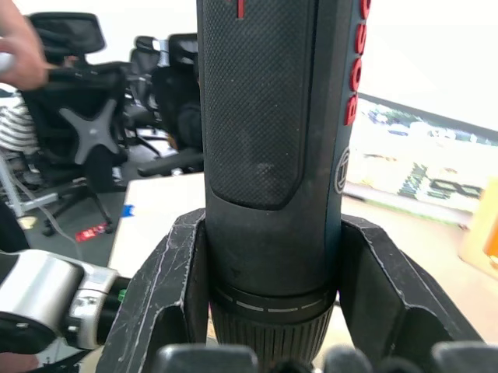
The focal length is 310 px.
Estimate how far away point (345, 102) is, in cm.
6.3
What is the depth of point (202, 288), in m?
0.072
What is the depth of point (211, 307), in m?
0.088
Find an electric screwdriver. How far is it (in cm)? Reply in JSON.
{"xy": [281, 61], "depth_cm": 5.6}
